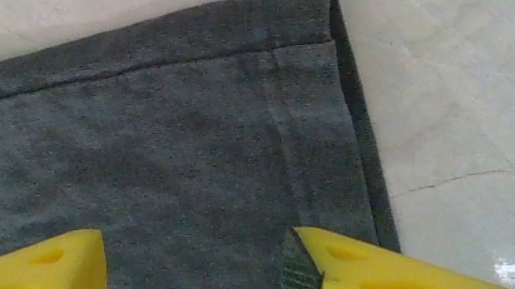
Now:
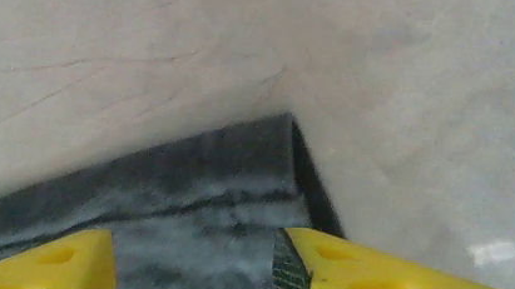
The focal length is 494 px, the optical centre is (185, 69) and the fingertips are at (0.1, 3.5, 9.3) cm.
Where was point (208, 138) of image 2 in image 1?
out of view
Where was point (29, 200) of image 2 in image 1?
[96, 43]
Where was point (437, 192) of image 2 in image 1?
[453, 67]
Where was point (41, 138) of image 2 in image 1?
out of view
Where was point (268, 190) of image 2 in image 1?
[305, 34]
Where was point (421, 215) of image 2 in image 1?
[436, 88]
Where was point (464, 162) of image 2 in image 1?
[479, 41]
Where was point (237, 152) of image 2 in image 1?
[282, 6]
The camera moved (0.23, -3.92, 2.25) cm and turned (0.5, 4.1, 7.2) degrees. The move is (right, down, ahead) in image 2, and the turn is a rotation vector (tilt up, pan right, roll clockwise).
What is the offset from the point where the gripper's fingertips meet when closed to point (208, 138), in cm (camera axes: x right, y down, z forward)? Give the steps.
In image 1: out of view, so can't triangulate
Depth ~ 12.8 cm
Right of the camera = (x - centre x) * depth / focal length = (208 - 185) * 12.8 / 494 = 0.6 cm
Down from the camera = (y - centre y) * depth / focal length = (138 - 69) * 12.8 / 494 = 1.8 cm
From the fingertips = (right, down, depth) - fingertips = (0.6, 1.8, 12.8) - (0.1, 3.5, 9.3) = (0.5, -1.7, 3.5) cm
Between the fingers? no
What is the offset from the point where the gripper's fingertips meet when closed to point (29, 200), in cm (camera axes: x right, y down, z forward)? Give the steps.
In image 1: (96, 43)
Lens distortion: small
With the camera's turn undone = (96, 43) rotated by (-0.5, -4.1, -7.2) degrees = (57, 61)
Shift in y = 61 - 200 = -139 px
Pixels from centre = 61 - 69 = -8 px
Depth = (focal length * move down - pixels from centre * move ahead) / shift = (494 * (-3.92) - (-8) * 2.25) / (-139) = (-1936.48 - (-18)) / (-139) = -1918.48 / (-139) = 13.8 cm
Right of the camera = (x - centre x) * depth / focal length = (29 - 185) * 13.8 / 494 = -4.4 cm
Down from the camera = (y - centre y) * depth / focal length = (200 - 69) * 13.8 / 494 = 3.7 cm
From the fingertips = (right, down, depth) - fingertips = (-4.4, 3.7, 13.8) - (0.1, 3.5, 9.3) = (-4.5, 0.2, 4.5) cm
Between the fingers? no
